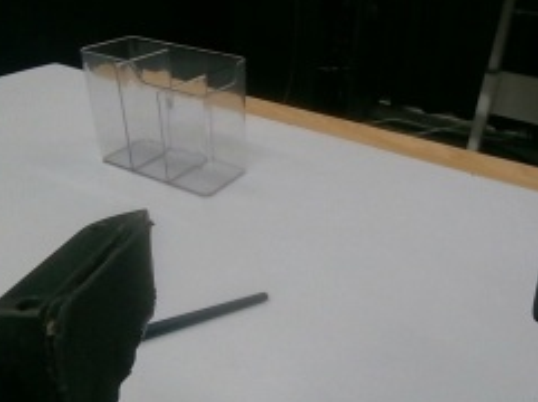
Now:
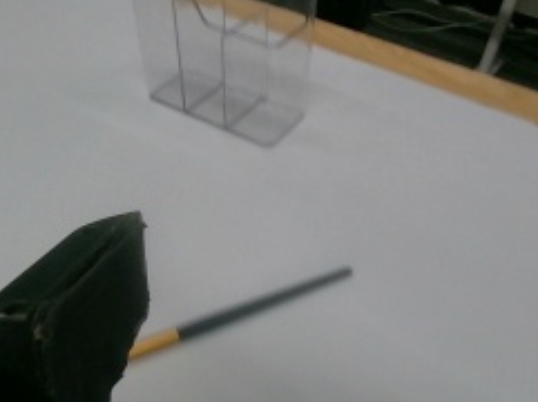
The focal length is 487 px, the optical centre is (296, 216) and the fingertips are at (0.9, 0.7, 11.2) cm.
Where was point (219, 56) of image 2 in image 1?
[161, 123]
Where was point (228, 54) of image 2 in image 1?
[171, 122]
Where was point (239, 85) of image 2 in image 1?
[184, 149]
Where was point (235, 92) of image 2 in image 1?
[180, 154]
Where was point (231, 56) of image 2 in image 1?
[173, 123]
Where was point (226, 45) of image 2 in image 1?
[168, 113]
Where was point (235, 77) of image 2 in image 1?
[178, 140]
